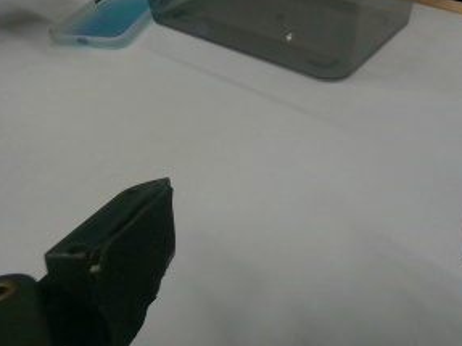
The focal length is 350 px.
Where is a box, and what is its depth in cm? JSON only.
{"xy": [282, 21], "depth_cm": 35.5}
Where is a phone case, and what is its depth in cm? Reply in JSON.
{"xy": [100, 18], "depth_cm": 36.1}
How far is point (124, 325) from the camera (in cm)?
6.8
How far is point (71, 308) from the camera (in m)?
0.062
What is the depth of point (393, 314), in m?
0.152
